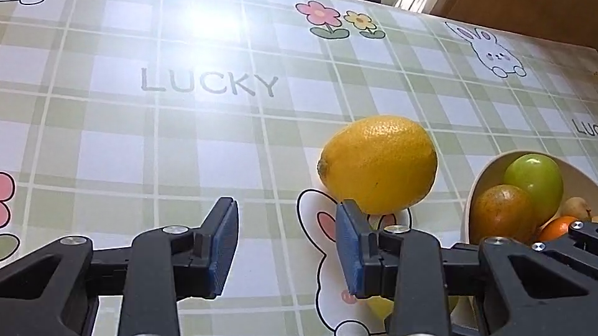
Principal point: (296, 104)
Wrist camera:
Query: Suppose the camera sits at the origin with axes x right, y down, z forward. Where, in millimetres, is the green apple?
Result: (160, 47, 264)
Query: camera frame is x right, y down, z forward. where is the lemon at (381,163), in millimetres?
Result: (47, 31, 224)
